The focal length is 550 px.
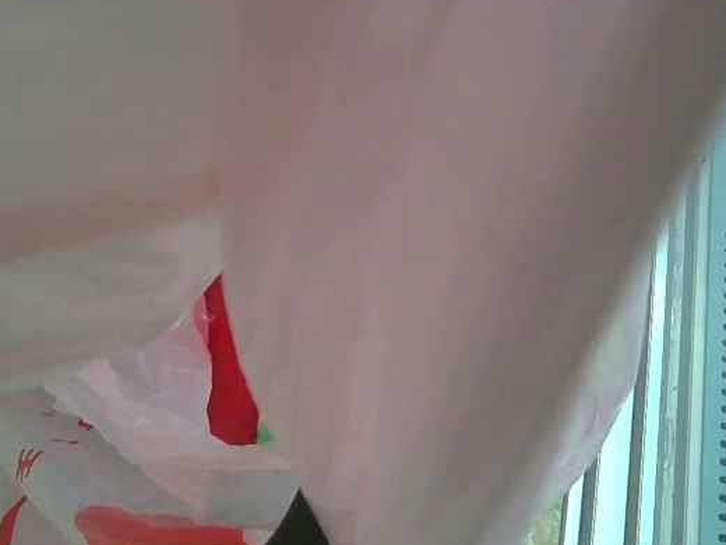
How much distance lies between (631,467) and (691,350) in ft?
0.296

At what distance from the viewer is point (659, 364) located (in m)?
0.360

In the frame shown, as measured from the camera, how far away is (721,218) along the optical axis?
0.393 metres

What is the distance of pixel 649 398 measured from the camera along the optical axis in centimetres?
35.3

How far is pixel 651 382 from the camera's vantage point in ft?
1.168

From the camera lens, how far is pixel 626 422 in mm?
346

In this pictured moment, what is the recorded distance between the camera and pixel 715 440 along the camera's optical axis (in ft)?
1.173

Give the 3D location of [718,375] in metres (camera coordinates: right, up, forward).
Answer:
(0.237, -0.068, 0.367)

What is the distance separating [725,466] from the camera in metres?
0.357

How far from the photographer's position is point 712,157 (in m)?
0.402

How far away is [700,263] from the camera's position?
0.382m

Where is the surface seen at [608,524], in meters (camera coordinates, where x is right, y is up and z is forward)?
(0.146, -0.150, 0.331)

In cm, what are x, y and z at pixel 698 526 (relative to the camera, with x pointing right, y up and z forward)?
(20.7, -15.6, 34.4)
